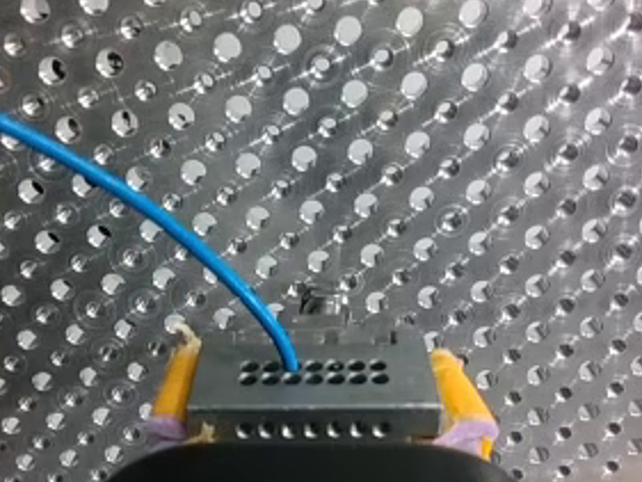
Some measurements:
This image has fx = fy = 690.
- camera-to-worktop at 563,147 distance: 24.2 cm
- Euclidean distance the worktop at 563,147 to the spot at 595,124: 1.2 cm
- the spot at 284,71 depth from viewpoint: 23.3 cm
